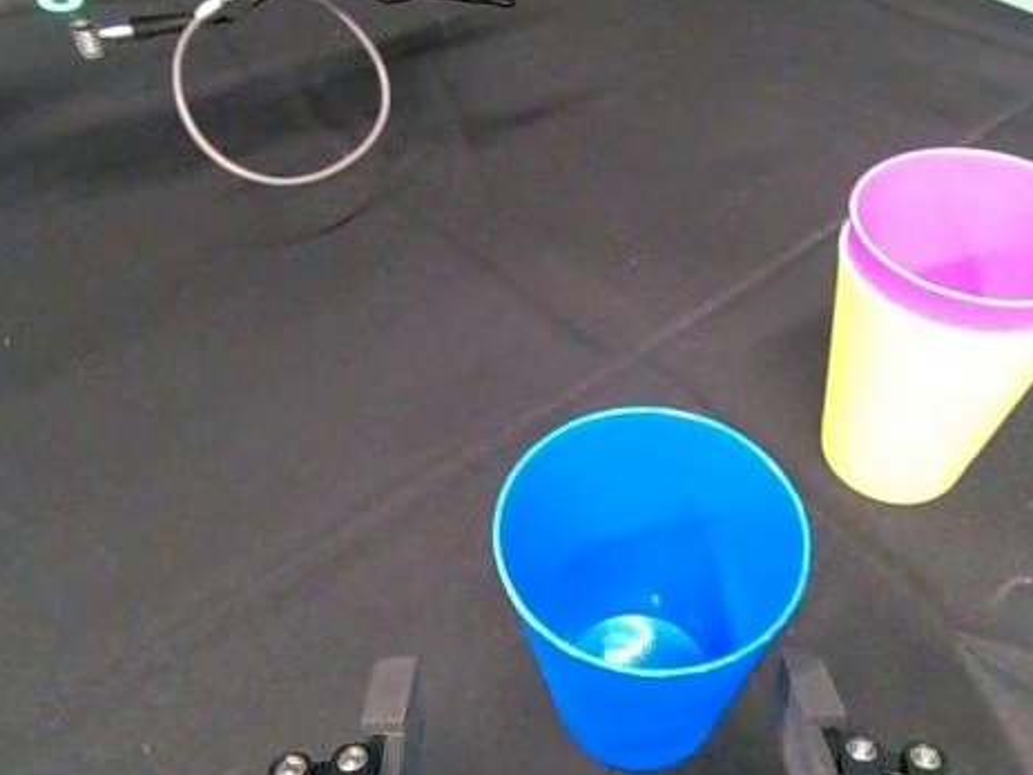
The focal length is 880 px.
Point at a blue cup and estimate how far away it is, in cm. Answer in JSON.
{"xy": [650, 530], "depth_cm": 22.5}
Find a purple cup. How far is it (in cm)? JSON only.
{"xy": [976, 240], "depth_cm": 24.9}
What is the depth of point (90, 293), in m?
0.359
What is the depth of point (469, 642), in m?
0.251
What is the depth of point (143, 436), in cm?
30.7
